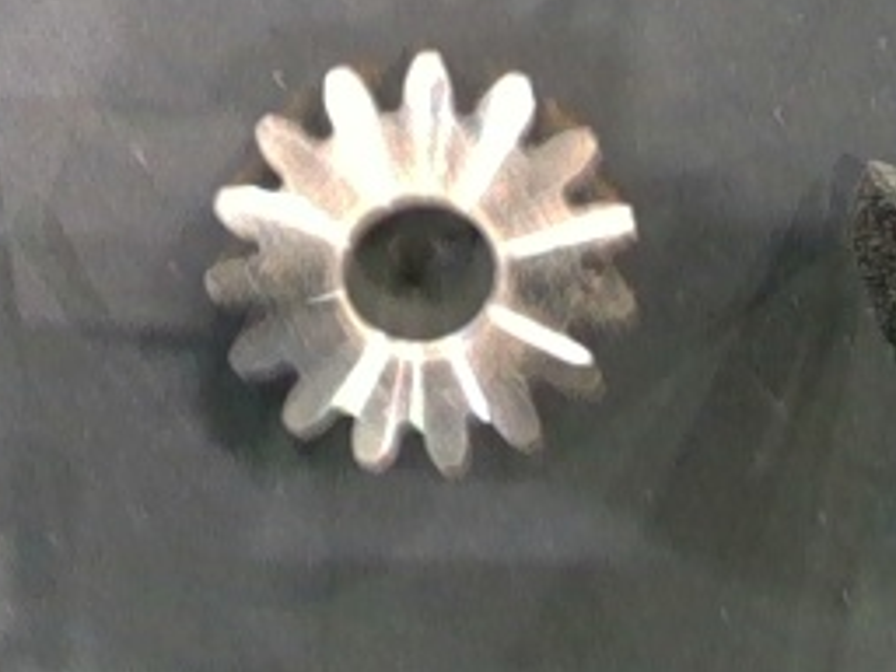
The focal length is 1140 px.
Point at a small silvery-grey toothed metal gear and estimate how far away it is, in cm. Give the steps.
Location: (418, 281)
Opposite edges: (413, 427), (431, 53)
Size in the image = √((431 - 413)² + (427 - 53)²) = 374 px
Actual size ≈ 3.9 cm
Depth = focal length × actual size / size in the image = 1140 × 3.9 / 374 = 11.9 cm
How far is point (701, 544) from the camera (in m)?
0.142
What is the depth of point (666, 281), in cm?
13.4
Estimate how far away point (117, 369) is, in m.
0.144
